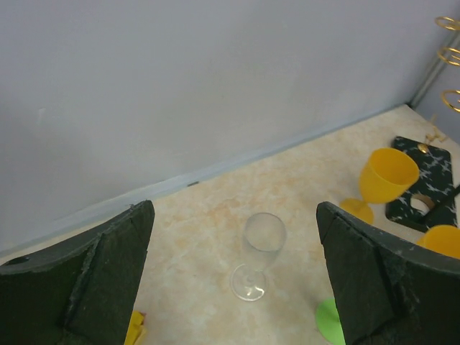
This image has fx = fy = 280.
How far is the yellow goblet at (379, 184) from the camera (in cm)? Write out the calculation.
True size: about 7.3 cm
Edges: (361, 173), (398, 196)
Size in the image = sqrt((398 - 361)^2 + (196 - 173)^2) = 44 px
Distance from the camera = focal length * true size / size in the image = 280 * 7.3 / 44 = 46.5 cm
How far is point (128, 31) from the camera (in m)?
0.371
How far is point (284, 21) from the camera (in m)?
0.471
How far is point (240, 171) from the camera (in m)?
0.664
